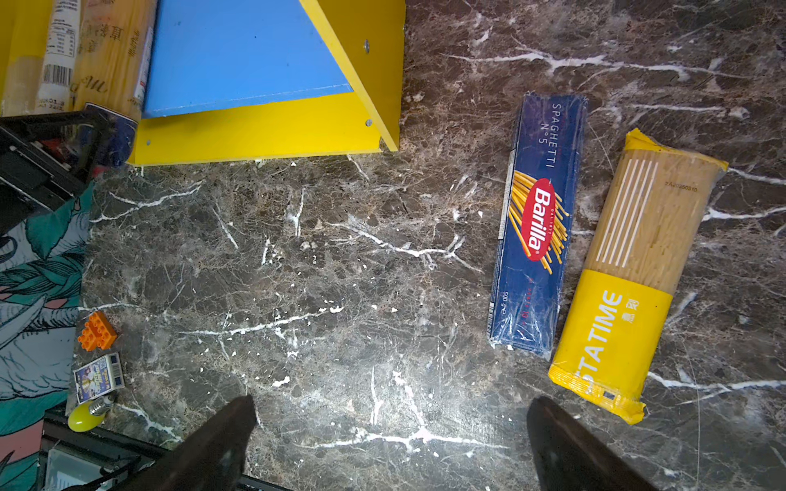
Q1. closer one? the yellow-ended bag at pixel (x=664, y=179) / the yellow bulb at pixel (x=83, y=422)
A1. yellow-ended bag

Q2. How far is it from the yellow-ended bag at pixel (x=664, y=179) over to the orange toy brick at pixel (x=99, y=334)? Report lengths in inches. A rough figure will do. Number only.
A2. 34

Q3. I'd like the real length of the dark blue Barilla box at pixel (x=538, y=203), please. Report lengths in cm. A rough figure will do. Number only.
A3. 26

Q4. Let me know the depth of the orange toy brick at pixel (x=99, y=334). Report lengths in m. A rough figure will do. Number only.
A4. 0.50

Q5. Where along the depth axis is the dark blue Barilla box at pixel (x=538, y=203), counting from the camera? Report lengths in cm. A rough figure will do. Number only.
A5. 29

